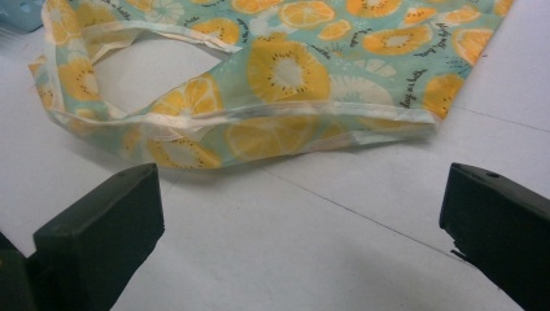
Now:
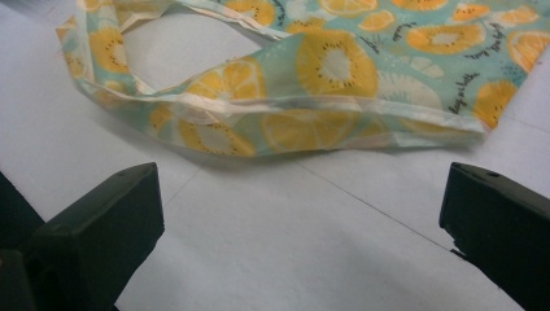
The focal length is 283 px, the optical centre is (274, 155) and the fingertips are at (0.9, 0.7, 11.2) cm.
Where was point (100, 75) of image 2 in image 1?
[70, 105]
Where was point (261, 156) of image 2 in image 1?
[228, 166]
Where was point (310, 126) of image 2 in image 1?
[272, 133]
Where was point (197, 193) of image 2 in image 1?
[170, 209]
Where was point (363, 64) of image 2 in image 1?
[315, 70]
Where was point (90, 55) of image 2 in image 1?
[59, 86]
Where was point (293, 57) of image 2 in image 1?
[244, 69]
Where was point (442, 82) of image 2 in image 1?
[395, 80]
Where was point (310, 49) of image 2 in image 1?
[260, 61]
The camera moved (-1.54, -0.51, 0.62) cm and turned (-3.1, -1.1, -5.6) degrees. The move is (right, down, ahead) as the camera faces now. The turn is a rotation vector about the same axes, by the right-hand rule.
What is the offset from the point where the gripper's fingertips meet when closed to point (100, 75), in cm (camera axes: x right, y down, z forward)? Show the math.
In image 1: (70, 105)
Lens distortion: small
Without the rotation = (70, 105) rotated by (3.1, 1.1, 5.6) degrees = (82, 70)
Shift in x = 82 - 100 = -18 px
Pixels from centre = 82 - 274 = -192 px
Depth = (focal length * move right - pixels from centre * move ahead) / shift = (283 * (-1.54) - (-192) * 0.62) / (-18) = (-435.82 - (-119.04)) / (-18) = -316.78 / (-18) = 17.6 cm
Right of the camera = (x - centre x) * depth / focal length = (100 - 274) * 17.6 / 283 = -10.8 cm
Down from the camera = (y - centre y) * depth / focal length = (75 - 155) * 17.6 / 283 = -5.0 cm
From the fingertips = (right, down, depth) - fingertips = (-10.8, -5.0, 17.6) - (0.9, 0.7, 11.2) = (-11.7, -5.7, 6.4) cm
If I closed now, would that point be between the fingertips? no
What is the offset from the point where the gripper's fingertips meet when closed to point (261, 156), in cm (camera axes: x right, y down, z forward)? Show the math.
In image 1: (228, 166)
Lens distortion: small
Without the rotation = (228, 166) rotated by (3.1, 1.1, 5.6) degrees = (233, 146)
Shift in x = 233 - 261 = -28 px
Pixels from centre = 233 - 274 = -41 px
Depth = (focal length * move right - pixels from centre * move ahead) / shift = (283 * (-1.54) - (-41) * 0.62) / (-28) = (-435.82 - (-25.42)) / (-28) = -410.4 / (-28) = 14.7 cm
Right of the camera = (x - centre x) * depth / focal length = (261 - 274) * 14.7 / 283 = -0.7 cm
Down from the camera = (y - centre y) * depth / focal length = (156 - 155) * 14.7 / 283 = 0.1 cm
From the fingertips = (right, down, depth) - fingertips = (-0.7, 0.1, 14.7) - (0.9, 0.7, 11.2) = (-1.6, -0.6, 3.5) cm
If I closed now, would that point be between the fingertips? no
